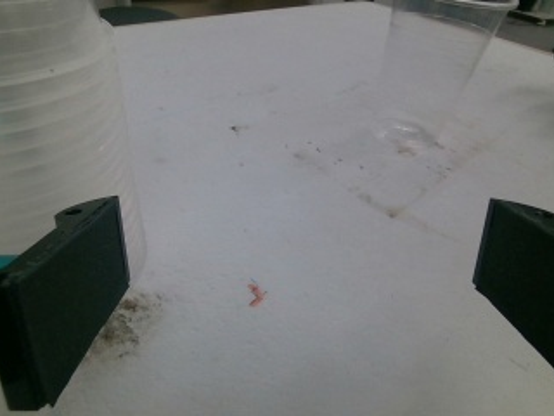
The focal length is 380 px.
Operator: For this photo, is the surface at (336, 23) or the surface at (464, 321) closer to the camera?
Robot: the surface at (464, 321)
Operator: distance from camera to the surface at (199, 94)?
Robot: approximately 28.7 centimetres
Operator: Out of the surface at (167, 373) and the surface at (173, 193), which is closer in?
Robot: the surface at (167, 373)
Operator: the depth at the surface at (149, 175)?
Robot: approximately 20.1 centimetres
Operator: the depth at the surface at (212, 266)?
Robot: approximately 15.7 centimetres
